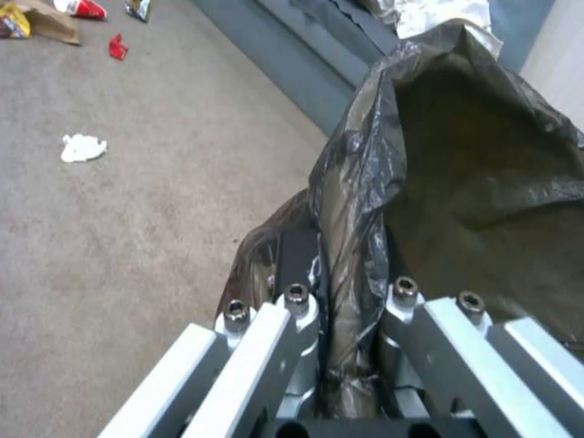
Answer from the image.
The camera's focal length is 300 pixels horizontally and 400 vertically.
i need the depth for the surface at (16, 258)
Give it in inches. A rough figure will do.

The surface at (16, 258) sits about 18 in away.

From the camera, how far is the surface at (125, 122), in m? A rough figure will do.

It's about 0.74 m away.

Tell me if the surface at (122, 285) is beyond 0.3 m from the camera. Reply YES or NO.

YES

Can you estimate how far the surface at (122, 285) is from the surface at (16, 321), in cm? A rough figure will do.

Around 13 cm.

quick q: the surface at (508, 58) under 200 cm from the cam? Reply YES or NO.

YES

